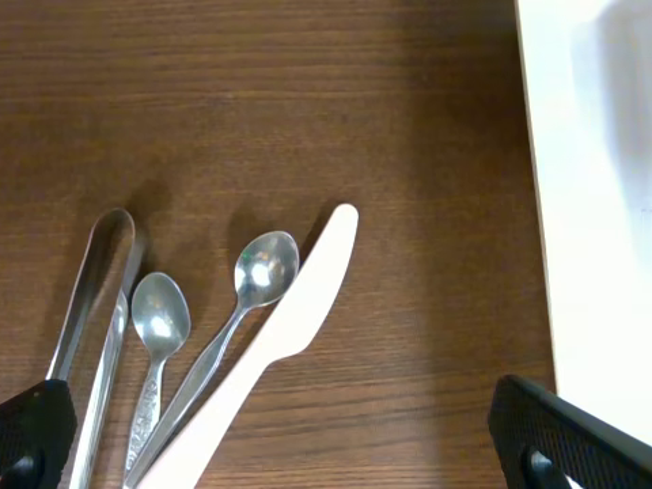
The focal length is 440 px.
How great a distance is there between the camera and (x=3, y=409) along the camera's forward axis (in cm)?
7.2

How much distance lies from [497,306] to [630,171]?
9.2 cm

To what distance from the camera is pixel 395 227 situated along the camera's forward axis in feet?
0.711

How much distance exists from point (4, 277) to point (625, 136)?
31.1 centimetres

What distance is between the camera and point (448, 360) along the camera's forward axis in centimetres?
21.3

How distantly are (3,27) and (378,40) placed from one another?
19.3cm

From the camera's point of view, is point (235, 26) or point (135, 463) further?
point (235, 26)

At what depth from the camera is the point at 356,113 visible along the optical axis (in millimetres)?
220

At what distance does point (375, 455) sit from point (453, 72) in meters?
0.189

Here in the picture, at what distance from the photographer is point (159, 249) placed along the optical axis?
0.682 ft

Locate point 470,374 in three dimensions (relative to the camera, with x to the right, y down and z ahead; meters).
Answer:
(0.067, 0.061, 0.213)

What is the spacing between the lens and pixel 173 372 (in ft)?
0.668

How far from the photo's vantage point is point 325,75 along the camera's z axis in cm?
22.1

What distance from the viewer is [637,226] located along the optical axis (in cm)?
22.4

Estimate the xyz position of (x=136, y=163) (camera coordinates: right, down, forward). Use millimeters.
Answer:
(-94, -40, 210)

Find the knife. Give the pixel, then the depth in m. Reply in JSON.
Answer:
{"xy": [291, 326], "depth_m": 0.207}

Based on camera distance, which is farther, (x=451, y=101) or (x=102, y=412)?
(x=451, y=101)
